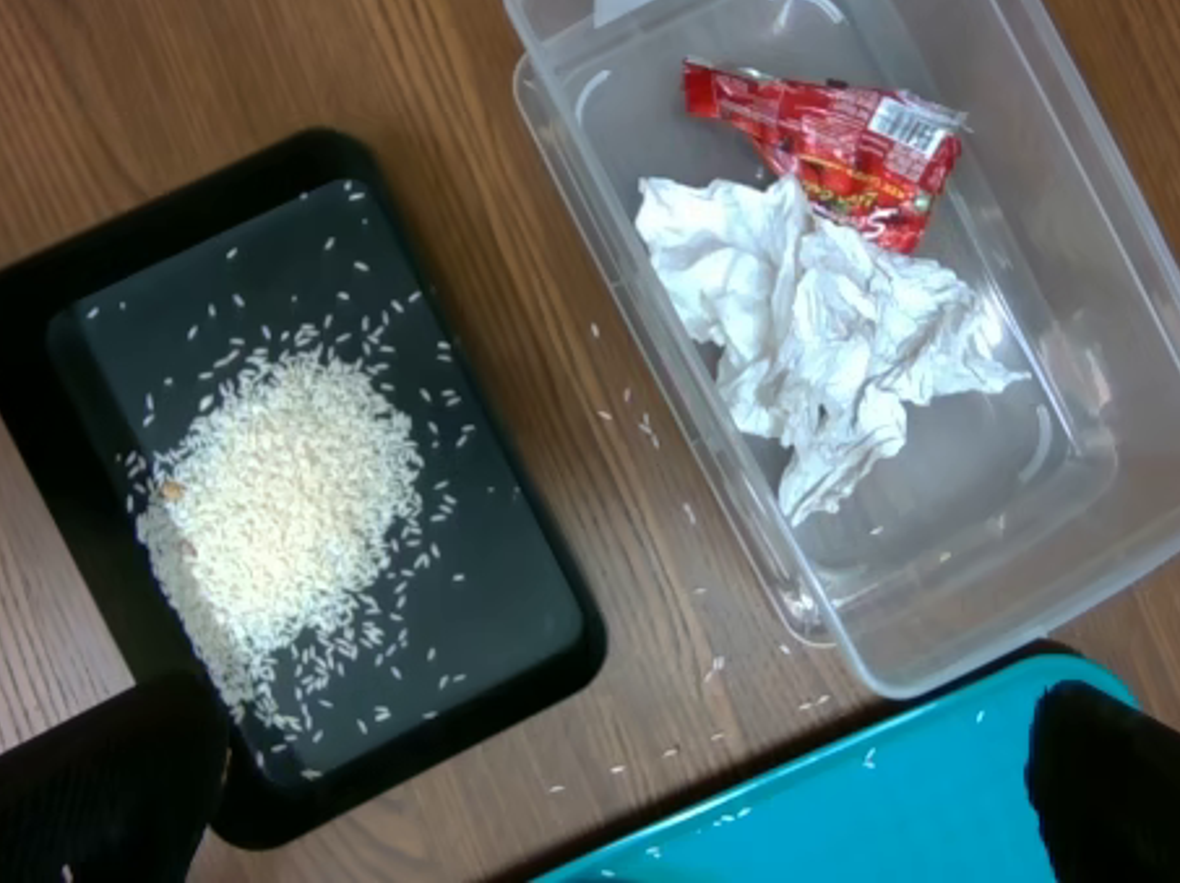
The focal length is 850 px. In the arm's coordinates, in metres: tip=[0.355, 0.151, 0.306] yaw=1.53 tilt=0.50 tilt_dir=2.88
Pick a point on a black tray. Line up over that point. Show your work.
Black tray: at (82, 319)
Spot straight below the gripper: (552, 510)
Error right in the image ≈ -0.218 m
Error up in the image ≈ 0.087 m
Image right, in the arm's axes = (cos(yaw), sin(yaw)) = (cos(1.53), sin(1.53)) = (0.041, 0.999)
Image up, in the arm's axes = (-sin(yaw), cos(yaw)) = (-0.999, 0.041)
Move = error right × image right + error up × image up = -0.218 × (0.041, 0.999) + 0.087 × (-0.999, 0.041) = (-0.096, -0.214) m
Goal = tip + move = (0.355, 0.151) + (-0.096, -0.214) = (0.259, -0.063) m
Distance to move = √((-0.096)² + (-0.214)²) = 0.235 m
Already lined up (within 0.02 m)? 0.235 ≥ 0.02, so no
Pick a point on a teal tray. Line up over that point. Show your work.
Teal tray: at (897, 806)
Spot straight below the gripper: (552, 510)
Error right in the image ≈ 0.171 m
Error up in the image ≈ -0.146 m
Image right, in the arm's axes = (cos(yaw), sin(yaw)) = (cos(1.53), sin(1.53)) = (0.041, 0.999)
Image up, in the arm's axes = (-sin(yaw), cos(yaw)) = (-0.999, 0.041)
Move = error right × image right + error up × image up = 0.171 × (0.041, 0.999) + (-0.146) × (-0.999, 0.041) = (0.153, 0.165) m
Goal = tip + move = (0.355, 0.151) + (0.153, 0.165) = (0.508, 0.316) m
Distance to move = √(0.153² + 0.165²) = 0.225 m
Already lined up (within 0.02 m)? 0.225 ≥ 0.02, so no
